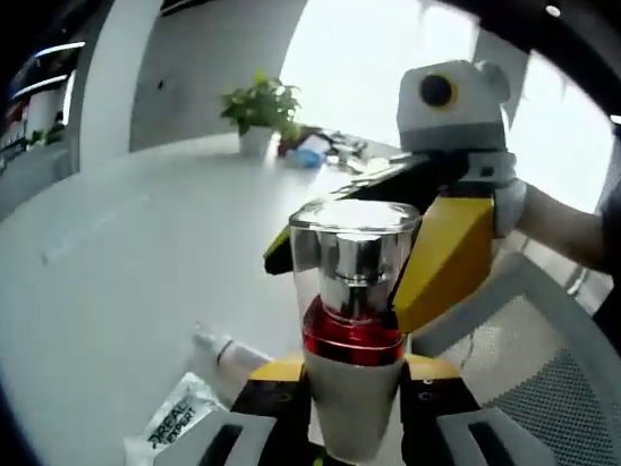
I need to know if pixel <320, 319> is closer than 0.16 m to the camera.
yes

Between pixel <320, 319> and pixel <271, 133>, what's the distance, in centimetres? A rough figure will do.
The distance separating pixel <320, 319> and pixel <271, 133> is roughly 95 cm.

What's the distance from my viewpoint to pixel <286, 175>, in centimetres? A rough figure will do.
Pixel <286, 175> lies at roughly 77 cm from the camera.

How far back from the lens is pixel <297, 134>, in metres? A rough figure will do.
From the viewpoint of this photo, pixel <297, 134> is 0.98 m away.

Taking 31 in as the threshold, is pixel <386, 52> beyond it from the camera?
yes

